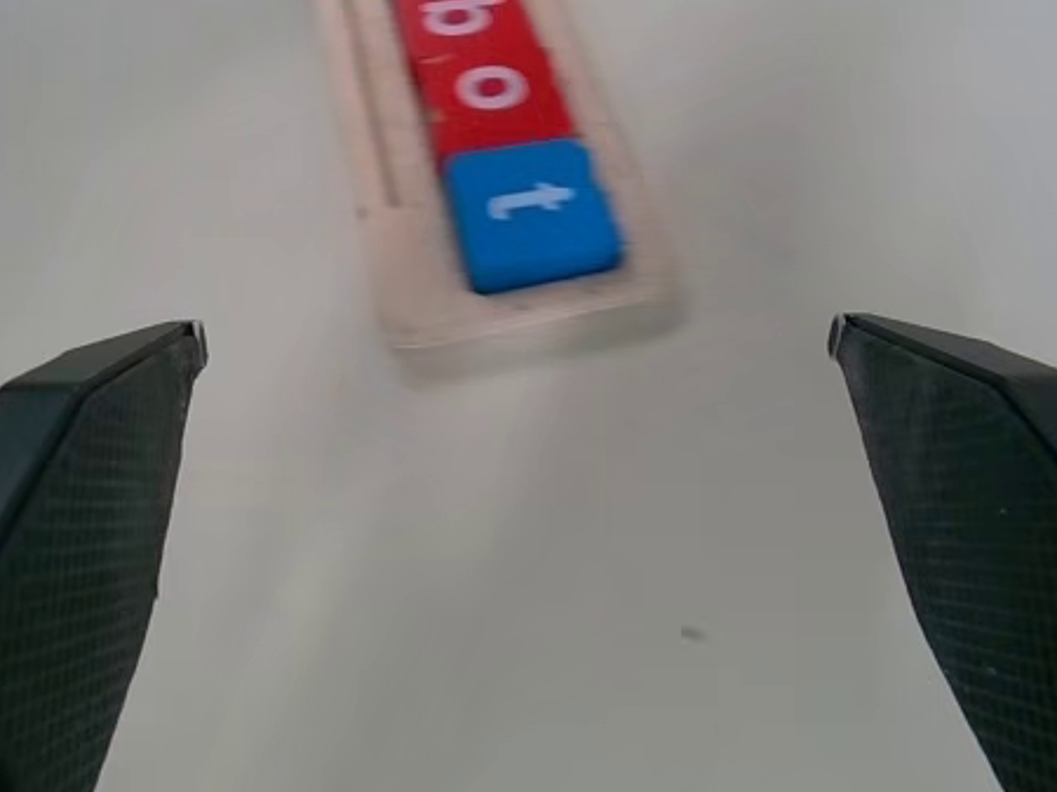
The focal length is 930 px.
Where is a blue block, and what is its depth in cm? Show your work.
Location: (532, 215)
Opposite edges: (456, 228), (604, 198)
Size in pixels = √((604 - 456)² + (228 - 198)²) = 151 px
Real size ≈ 3.2 cm
Depth = focal length × real size / size in pixels = 930 × 3.2 / 151 = 19.7 cm
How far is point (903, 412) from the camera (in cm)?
9.0
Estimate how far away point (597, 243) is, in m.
0.20
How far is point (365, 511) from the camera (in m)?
0.17
